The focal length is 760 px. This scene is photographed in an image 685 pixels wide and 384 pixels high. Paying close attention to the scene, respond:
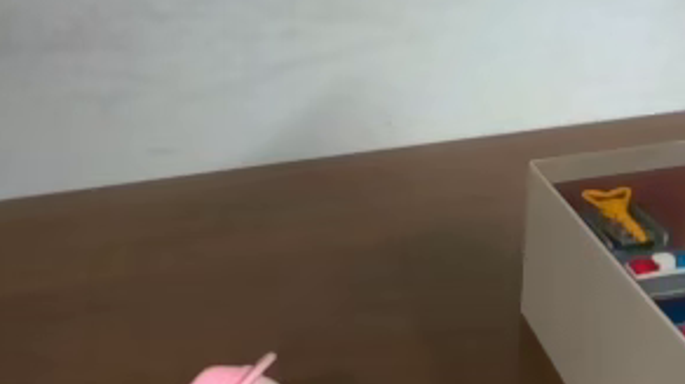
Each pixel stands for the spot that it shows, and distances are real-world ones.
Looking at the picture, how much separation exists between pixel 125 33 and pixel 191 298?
0.228m

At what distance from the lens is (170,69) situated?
59.4 cm

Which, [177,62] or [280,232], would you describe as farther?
[177,62]

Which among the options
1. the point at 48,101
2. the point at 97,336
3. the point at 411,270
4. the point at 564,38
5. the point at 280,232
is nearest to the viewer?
the point at 97,336

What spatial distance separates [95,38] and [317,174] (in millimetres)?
196

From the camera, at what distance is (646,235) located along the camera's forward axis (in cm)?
36.6

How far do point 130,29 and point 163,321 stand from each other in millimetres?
244

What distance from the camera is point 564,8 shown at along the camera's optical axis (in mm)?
626

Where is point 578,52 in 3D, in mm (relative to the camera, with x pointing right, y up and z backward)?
(199, 117, -644)

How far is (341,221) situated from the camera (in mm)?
540

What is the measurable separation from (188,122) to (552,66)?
305 mm

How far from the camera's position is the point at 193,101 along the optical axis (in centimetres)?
60.8

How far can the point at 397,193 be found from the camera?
572 millimetres

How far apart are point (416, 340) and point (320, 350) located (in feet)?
0.171

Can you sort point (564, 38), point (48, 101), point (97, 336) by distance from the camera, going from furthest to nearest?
point (564, 38), point (48, 101), point (97, 336)

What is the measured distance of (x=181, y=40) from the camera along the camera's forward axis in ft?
1.928

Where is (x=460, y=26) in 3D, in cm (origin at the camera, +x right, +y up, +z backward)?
(9.6, 13.2, -61.9)

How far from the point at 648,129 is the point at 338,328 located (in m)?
0.374

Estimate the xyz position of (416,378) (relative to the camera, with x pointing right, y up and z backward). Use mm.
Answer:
(37, -94, -378)

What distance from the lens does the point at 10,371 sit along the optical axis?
0.409m

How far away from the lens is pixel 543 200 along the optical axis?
0.370 metres

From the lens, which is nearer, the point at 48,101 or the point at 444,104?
the point at 48,101

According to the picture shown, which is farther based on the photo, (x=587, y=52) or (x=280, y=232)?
(x=587, y=52)
